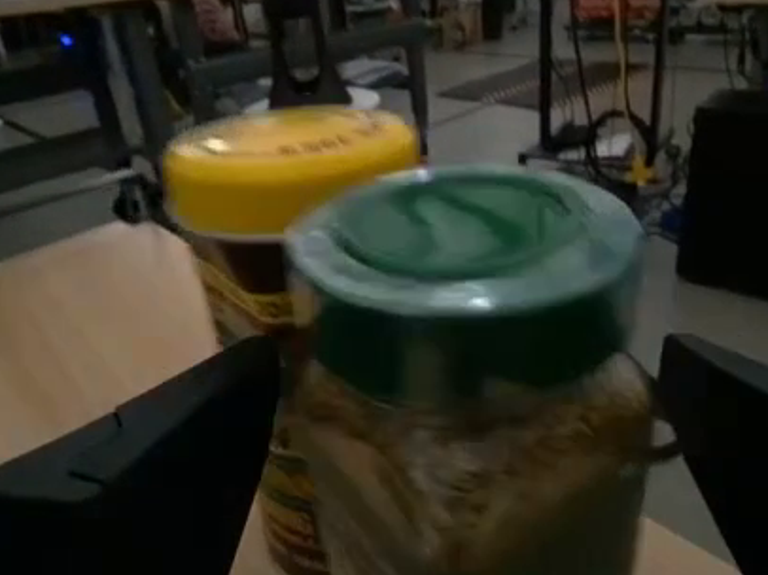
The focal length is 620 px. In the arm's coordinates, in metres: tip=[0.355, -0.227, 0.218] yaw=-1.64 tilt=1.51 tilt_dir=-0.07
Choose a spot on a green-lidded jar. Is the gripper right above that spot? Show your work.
Green-lidded jar: at (473, 405)
Spot straight below the gripper: (470, 359)
Offset right in the image ≈ -0.001 m
Offset up in the image ≈ -0.027 m
Image right, in the arm's axes = (cos(yaw), sin(yaw)) = (cos(-1.64), sin(-1.64)) = (-0.069, -0.998)
Image up, in the arm's axes = (-sin(yaw), cos(yaw)) = (0.998, -0.069)
Move = offset right × image right + offset up × image up = -0.001 × (-0.069, -0.998) + (-0.027) × (0.998, -0.069) = (-0.027, 0.003) m
Target = tip + move = (0.355, -0.227) + (-0.027, 0.003) = (0.328, -0.224) m
Distance to move = √((-0.027)² + 0.003²) = 0.027 m
Lined up (within 0.02 m)? 0.027 ≥ 0.02, so no
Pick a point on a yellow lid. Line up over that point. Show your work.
Yellow lid: at (260, 167)
Spot straight below the gripper: (470, 359)
Offset right in the image ≈ -0.034 m
Offset up in the image ≈ 0.018 m
Image right, in the arm's axes = (cos(yaw), sin(yaw)) = (cos(-1.64), sin(-1.64)) = (-0.069, -0.998)
Image up, in the arm's axes = (-sin(yaw), cos(yaw)) = (0.998, -0.069)
Move = offset right × image right + offset up × image up = -0.034 × (-0.069, -0.998) + 0.018 × (0.998, -0.069) = (0.020, 0.033) m
Target = tip + move = (0.355, -0.227) + (0.020, 0.033) = (0.375, -0.194) m
Distance to move = √(0.020² + 0.033²) = 0.039 m
Lined up to begin with (within 0.02 m)? 0.039 ≥ 0.02, so no
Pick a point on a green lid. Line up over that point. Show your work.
Green lid: at (511, 309)
Spot straight below the gripper: (470, 359)
Offset right in the image ≈ 0.005 m
Offset up in the image ≈ -0.026 m, ignoring height (the point only appears above the landing spot because of the viewpoint)
Image right, in the arm's axes = (cos(yaw), sin(yaw)) = (cos(-1.64), sin(-1.64)) = (-0.069, -0.998)
Image up, in the arm's axes = (-sin(yaw), cos(yaw)) = (0.998, -0.069)
Move = offset right × image right + offset up × image up = 0.005 × (-0.069, -0.998) + (-0.026) × (0.998, -0.069) = (-0.026, -0.003) m
Target = tip + move = (0.355, -0.227) + (-0.026, -0.003) = (0.329, -0.230) m
Distance to move = √((-0.026)² + (-0.003)²) = 0.026 m
Lined up to begin with (within 0.02 m)? 0.026 ≥ 0.02, so no
